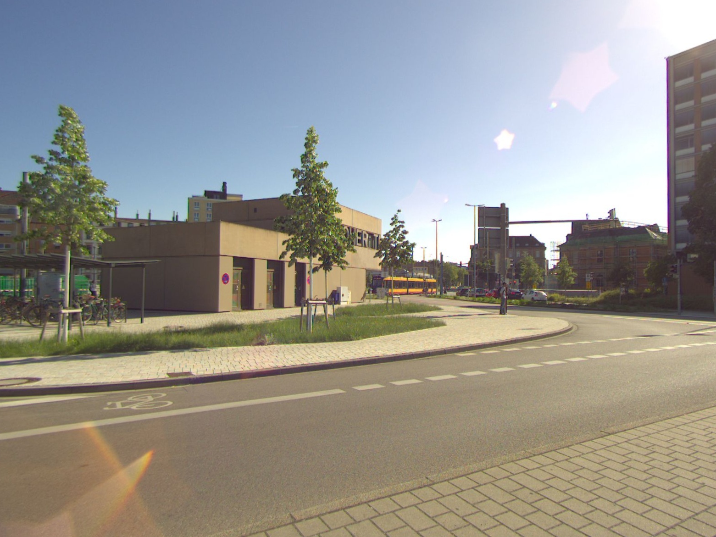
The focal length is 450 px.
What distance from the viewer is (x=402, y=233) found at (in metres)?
27.1

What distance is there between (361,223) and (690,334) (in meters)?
28.7

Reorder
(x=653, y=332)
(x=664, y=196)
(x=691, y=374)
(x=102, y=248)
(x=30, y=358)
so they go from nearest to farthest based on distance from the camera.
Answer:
1. (x=691, y=374)
2. (x=30, y=358)
3. (x=653, y=332)
4. (x=102, y=248)
5. (x=664, y=196)

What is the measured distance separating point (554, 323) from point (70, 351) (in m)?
14.5

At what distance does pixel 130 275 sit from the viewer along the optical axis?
25922 millimetres

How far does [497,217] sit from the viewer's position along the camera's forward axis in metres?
26.2

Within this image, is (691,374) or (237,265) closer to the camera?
(691,374)

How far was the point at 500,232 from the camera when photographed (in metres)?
26.2

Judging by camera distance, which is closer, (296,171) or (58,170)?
(58,170)

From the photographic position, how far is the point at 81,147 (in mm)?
11795

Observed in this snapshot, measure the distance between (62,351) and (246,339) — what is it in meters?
4.05

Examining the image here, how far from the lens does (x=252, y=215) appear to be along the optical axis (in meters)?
33.7

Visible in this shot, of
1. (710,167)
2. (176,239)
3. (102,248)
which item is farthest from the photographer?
(710,167)

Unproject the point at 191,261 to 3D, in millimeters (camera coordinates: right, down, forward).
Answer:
(-8807, -371, 23994)

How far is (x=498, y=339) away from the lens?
11694 mm

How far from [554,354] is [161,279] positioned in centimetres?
2159

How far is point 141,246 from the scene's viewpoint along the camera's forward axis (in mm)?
25585

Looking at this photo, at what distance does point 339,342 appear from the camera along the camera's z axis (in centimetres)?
1064

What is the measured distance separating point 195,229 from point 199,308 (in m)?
4.04

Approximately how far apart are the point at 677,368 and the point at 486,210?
1988cm

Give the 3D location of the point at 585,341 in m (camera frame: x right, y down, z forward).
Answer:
(5.61, 1.74, 11.10)

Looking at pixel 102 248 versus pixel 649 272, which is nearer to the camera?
pixel 102 248

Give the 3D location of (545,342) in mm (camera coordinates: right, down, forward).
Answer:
(4621, 1759, 11079)
